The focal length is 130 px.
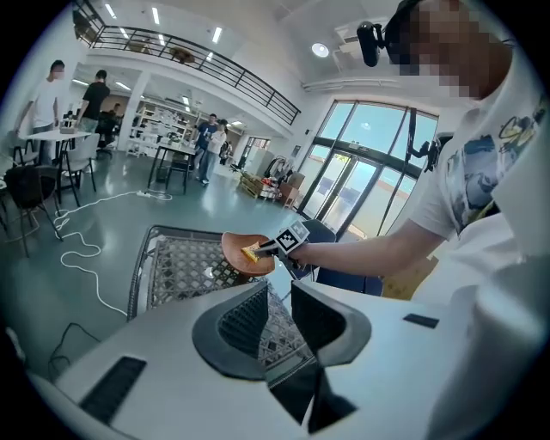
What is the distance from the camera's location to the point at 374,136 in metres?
2.68

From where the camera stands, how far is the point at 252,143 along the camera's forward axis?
4.79 meters

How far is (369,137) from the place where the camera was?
9.046ft

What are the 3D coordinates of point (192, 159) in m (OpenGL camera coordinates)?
(-1.512, 1.077, -1.978)

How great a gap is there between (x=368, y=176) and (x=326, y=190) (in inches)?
47.61

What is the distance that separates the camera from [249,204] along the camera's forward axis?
3.18 m

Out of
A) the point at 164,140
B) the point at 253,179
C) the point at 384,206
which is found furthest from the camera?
the point at 253,179

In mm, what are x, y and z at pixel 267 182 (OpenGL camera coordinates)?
(-266, 1086, -3740)

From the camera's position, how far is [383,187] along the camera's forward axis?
2.62 metres

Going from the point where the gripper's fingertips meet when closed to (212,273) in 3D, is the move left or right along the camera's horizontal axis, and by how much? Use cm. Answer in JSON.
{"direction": "left", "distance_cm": 24.1}

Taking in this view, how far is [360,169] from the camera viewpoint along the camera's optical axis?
3.05 metres

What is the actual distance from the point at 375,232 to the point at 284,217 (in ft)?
7.66

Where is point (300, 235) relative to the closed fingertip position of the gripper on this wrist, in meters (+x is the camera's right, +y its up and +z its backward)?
(0.060, 0.009, -0.262)

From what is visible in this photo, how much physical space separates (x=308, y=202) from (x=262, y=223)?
6.730 feet

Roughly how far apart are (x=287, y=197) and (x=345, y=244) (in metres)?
3.70

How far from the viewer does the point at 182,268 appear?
37.7cm

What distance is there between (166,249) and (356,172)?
4004mm

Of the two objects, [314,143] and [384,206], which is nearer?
[384,206]

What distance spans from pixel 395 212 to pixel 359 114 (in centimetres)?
305.5

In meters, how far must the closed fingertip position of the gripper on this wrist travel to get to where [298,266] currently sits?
0.33

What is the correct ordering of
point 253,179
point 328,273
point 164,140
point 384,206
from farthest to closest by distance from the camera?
point 253,179
point 384,206
point 164,140
point 328,273

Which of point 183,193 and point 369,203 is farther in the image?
point 369,203

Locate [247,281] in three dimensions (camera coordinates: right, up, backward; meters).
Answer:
(-0.113, -0.243, -0.478)

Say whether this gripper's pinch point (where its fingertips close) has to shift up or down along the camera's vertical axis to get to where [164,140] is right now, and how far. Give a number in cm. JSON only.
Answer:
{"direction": "up", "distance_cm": 148.0}

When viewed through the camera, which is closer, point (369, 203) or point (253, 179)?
point (369, 203)

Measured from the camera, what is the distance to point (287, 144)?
14.194 feet

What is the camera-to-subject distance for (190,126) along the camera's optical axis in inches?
119.50
